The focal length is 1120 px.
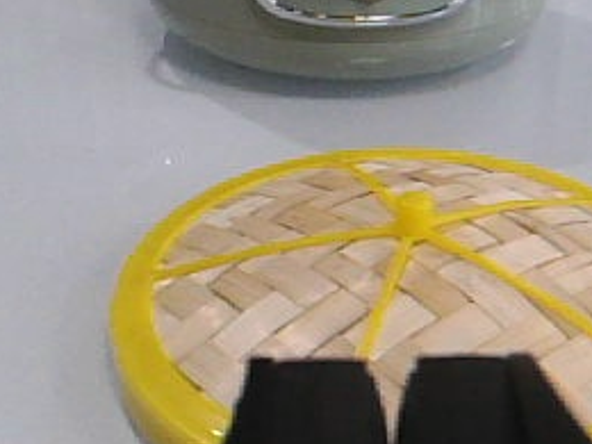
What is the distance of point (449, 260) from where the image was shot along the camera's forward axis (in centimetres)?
40.0

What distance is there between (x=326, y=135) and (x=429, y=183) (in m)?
0.116

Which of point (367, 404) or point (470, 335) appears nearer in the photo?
point (367, 404)

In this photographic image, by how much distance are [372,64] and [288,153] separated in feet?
0.247

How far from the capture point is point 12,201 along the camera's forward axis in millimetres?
517

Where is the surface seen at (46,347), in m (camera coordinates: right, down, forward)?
(-0.091, 0.045, 0.426)

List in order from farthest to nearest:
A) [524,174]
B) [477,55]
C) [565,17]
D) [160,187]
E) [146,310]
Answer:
[565,17] → [477,55] → [160,187] → [524,174] → [146,310]

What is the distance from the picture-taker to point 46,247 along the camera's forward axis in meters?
0.484

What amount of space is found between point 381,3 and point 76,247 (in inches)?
7.74

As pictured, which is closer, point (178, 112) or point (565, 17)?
point (178, 112)

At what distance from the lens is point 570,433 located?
10.0cm

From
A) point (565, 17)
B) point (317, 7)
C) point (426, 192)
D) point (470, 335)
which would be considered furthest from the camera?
point (565, 17)

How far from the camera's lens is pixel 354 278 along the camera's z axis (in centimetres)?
39.6

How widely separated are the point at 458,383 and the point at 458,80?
53.4cm

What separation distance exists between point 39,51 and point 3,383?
30.7 centimetres

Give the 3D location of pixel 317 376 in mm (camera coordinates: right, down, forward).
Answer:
(2, 15, 112)

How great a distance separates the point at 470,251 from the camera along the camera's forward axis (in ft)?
1.325

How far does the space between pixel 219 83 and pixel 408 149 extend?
15.3 centimetres

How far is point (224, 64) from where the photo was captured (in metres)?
0.648

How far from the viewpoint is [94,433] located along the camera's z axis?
1.266 ft

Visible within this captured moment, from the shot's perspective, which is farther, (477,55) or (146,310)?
(477,55)

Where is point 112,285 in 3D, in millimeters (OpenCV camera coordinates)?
(-73, 25, 460)

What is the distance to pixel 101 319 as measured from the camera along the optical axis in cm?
44.1
